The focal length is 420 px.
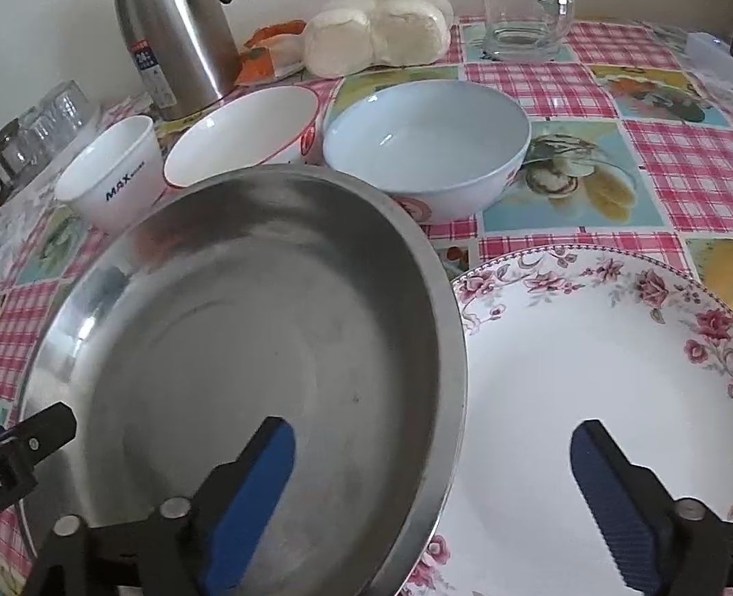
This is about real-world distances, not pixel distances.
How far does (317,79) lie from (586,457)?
435 millimetres

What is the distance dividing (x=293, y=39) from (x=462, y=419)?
472 millimetres

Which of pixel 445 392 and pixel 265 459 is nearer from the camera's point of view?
pixel 265 459

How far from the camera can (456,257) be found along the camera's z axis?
22.7 centimetres

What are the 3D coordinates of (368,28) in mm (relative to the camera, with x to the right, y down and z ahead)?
(-7, -262, 348)

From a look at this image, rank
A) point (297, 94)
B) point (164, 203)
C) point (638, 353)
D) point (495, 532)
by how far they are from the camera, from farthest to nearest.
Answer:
1. point (297, 94)
2. point (164, 203)
3. point (638, 353)
4. point (495, 532)

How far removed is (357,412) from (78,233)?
38.5 cm

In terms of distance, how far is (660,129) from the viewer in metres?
0.25

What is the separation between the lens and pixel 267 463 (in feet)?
0.30

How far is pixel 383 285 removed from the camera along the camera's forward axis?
0.16 m

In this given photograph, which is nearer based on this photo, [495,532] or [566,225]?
[495,532]

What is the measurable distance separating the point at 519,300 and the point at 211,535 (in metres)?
0.16

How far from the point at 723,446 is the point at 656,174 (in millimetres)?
191

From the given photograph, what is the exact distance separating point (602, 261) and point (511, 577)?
14.5 cm

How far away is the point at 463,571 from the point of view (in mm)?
129

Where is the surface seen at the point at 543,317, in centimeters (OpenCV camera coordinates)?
(8.2, 0.9, 18.2)

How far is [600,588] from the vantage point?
11.2cm

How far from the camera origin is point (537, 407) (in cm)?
16.4

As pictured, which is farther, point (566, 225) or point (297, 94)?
point (297, 94)

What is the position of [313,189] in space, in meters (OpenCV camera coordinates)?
(-0.025, -0.050, 0.190)

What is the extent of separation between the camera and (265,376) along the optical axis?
176 millimetres

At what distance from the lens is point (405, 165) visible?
0.24m

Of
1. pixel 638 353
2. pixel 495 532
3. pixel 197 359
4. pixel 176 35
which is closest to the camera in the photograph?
pixel 495 532
